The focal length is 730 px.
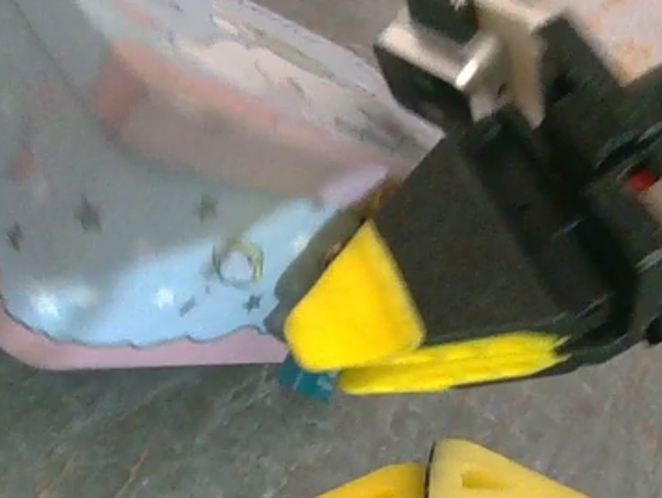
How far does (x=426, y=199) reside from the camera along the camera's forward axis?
0.617 ft

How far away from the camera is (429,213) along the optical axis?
186 mm

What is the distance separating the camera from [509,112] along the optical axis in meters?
0.196

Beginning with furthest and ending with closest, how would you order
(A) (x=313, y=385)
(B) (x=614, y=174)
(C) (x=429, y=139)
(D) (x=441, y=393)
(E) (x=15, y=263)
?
(D) (x=441, y=393) → (C) (x=429, y=139) → (A) (x=313, y=385) → (E) (x=15, y=263) → (B) (x=614, y=174)

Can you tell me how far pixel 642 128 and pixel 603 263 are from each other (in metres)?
0.036

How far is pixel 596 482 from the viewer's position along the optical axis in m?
0.361

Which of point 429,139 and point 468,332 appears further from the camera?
point 429,139

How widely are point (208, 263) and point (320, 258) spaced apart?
0.037 m

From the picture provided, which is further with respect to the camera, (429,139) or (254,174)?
(429,139)

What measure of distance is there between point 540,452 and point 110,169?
26.8 centimetres

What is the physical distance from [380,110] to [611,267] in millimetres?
106

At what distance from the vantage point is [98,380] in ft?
0.837

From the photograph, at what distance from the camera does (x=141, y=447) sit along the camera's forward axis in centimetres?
24.9

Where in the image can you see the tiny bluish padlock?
(309, 385)

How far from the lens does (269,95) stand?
186 millimetres

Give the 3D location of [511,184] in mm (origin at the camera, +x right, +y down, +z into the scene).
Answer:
(48, -17, 188)

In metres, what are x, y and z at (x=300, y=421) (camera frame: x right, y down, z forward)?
(-0.011, 0.066, 0.288)

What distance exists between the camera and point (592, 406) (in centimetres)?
39.7
